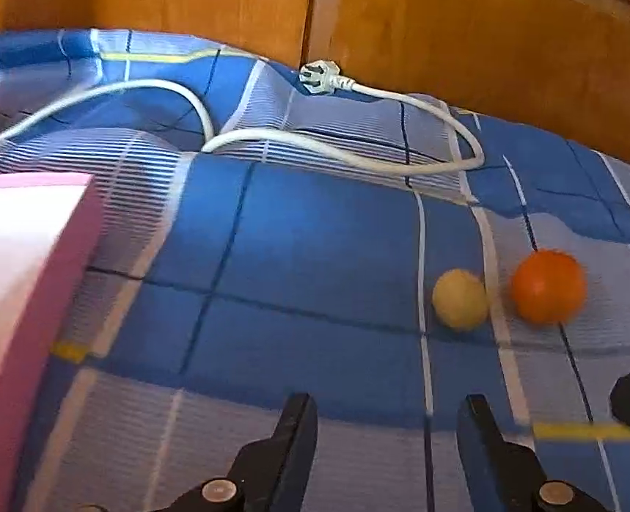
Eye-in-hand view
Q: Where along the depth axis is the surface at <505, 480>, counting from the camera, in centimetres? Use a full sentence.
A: The camera is separated from the surface at <505, 480> by 7.3 cm.
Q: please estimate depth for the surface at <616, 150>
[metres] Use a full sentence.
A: In camera coordinates, the surface at <616, 150> has a depth of 0.405 m.
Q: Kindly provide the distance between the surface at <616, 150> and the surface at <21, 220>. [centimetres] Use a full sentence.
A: From the surface at <616, 150> to the surface at <21, 220> it is 53.2 cm.
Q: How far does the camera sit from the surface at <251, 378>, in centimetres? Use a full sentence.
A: The z-distance from the camera to the surface at <251, 378> is 16.7 cm.
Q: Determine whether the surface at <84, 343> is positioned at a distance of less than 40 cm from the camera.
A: yep
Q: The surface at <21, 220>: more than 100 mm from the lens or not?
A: yep
